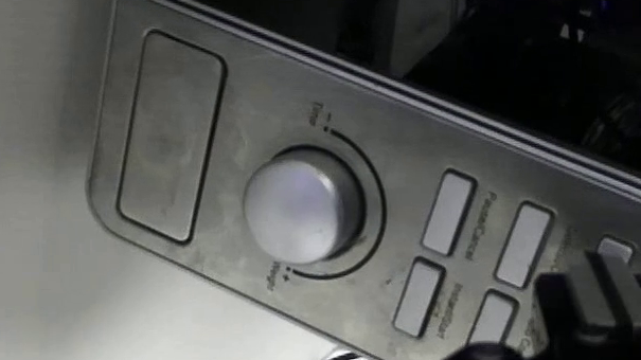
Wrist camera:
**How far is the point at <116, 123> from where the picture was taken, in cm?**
~25.1 cm

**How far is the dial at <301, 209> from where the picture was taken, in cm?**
~21.2 cm

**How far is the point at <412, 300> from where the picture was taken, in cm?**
~21.3 cm

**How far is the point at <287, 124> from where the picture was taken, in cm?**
~22.1 cm

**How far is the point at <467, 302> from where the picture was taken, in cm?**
~20.6 cm

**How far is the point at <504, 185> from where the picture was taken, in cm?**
~19.4 cm

